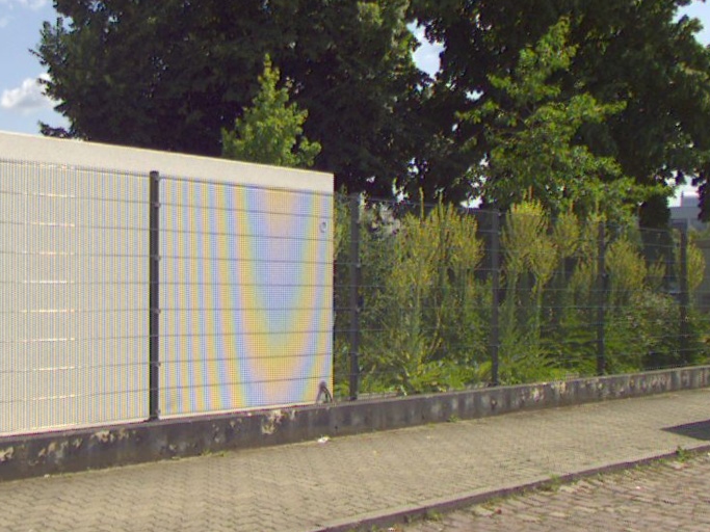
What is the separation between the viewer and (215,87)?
23040 mm

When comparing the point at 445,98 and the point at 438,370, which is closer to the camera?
the point at 438,370

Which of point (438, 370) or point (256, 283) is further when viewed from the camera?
point (438, 370)

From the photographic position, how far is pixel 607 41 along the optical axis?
26499 mm

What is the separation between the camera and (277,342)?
10561 millimetres

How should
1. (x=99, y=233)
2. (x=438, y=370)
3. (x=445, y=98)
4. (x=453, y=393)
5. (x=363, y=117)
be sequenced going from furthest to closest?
(x=445, y=98), (x=363, y=117), (x=438, y=370), (x=453, y=393), (x=99, y=233)

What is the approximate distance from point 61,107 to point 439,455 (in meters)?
16.0

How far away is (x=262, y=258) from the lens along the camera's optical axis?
10363mm

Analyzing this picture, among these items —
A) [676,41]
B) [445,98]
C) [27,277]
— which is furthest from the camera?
[445,98]

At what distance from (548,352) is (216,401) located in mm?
6576

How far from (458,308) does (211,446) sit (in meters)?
7.75

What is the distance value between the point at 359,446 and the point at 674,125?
17986 mm

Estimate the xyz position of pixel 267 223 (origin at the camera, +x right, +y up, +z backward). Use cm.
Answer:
(-89, 40, -1047)

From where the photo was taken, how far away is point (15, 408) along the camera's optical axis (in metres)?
7.98

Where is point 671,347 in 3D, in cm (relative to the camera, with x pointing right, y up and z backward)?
(489, -127, -1797)

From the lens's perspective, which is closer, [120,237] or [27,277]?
[27,277]

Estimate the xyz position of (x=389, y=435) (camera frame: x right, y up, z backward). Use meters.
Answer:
(0.27, -1.47, -9.55)

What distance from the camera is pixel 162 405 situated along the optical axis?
366 inches

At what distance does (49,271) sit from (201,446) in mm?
1864

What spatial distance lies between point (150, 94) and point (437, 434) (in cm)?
1382

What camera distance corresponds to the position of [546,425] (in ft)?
35.5

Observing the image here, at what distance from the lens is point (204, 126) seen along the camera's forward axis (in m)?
22.5

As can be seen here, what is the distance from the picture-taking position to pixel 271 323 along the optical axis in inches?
413
